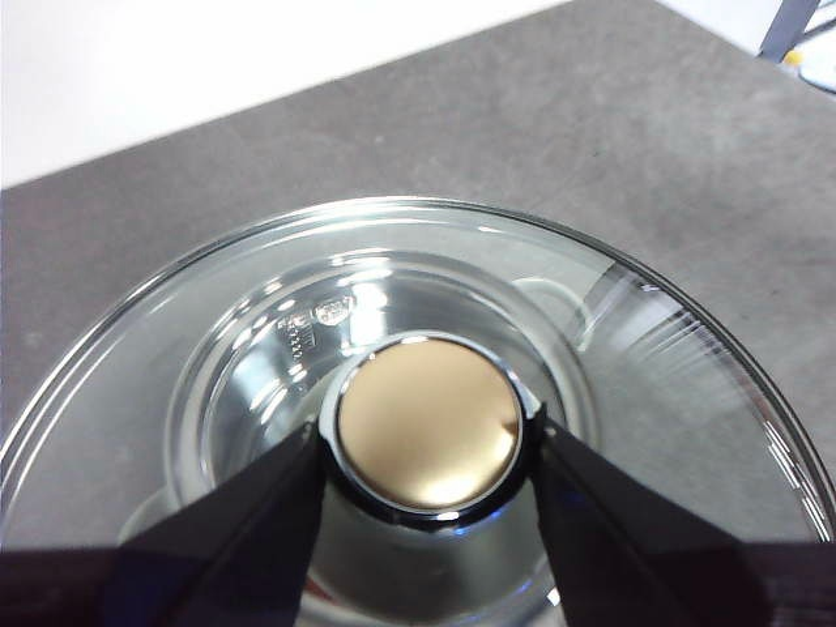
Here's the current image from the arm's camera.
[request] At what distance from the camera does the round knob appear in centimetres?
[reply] around 11.6 cm
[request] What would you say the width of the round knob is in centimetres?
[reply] around 3.6 cm
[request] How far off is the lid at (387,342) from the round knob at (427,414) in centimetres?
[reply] around 2.0 cm
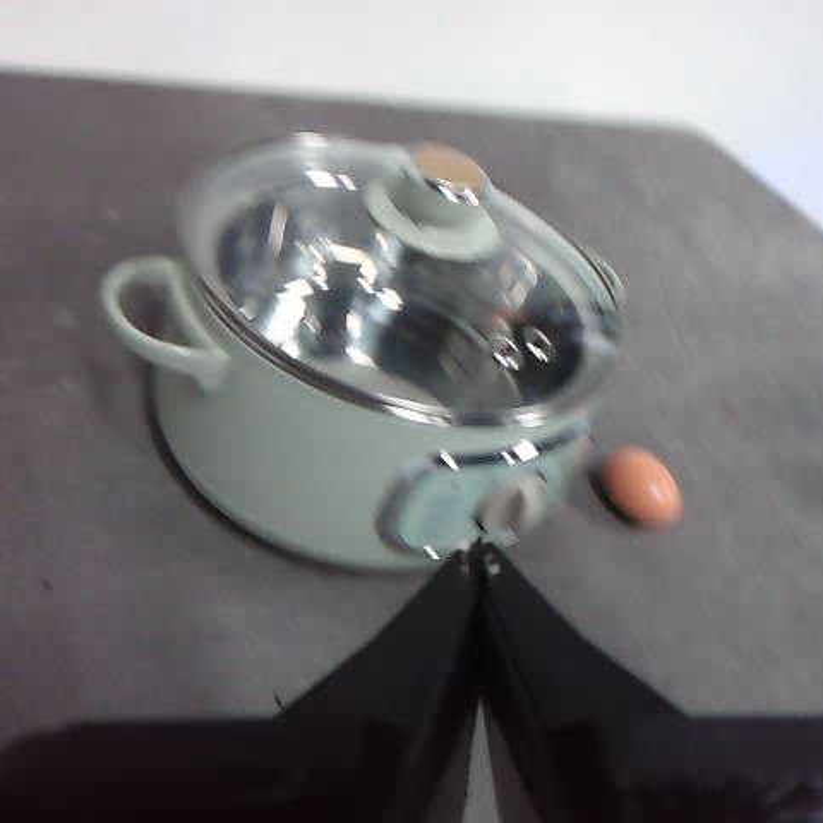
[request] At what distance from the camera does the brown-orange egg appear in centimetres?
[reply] around 52.1 cm
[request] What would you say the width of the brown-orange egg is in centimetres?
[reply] around 6.1 cm
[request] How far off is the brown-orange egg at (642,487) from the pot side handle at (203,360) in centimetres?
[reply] around 30.1 cm
